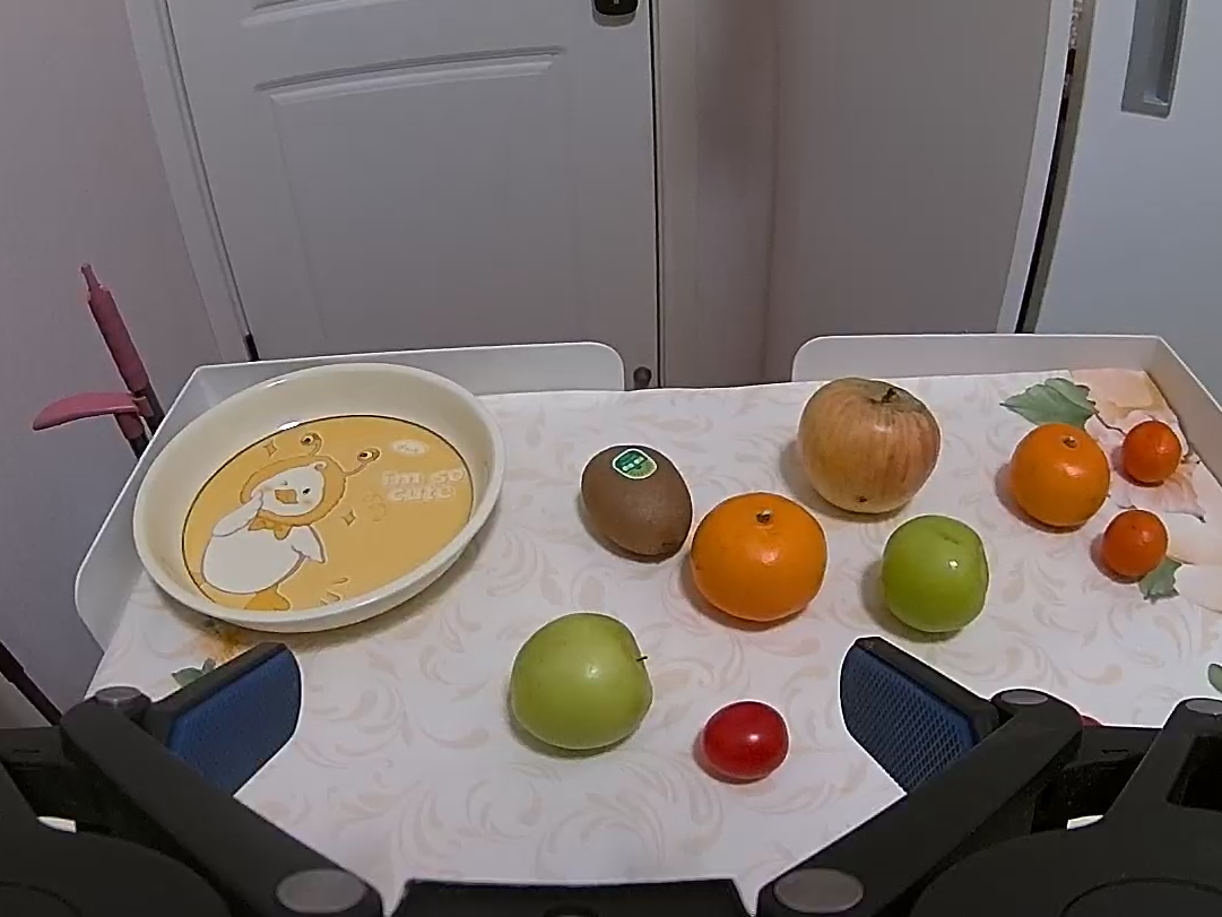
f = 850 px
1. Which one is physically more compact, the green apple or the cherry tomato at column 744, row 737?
the cherry tomato
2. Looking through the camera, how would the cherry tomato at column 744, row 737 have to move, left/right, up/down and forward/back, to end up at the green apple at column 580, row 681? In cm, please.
left by 6.2 cm, up by 2.3 cm, forward by 0.5 cm
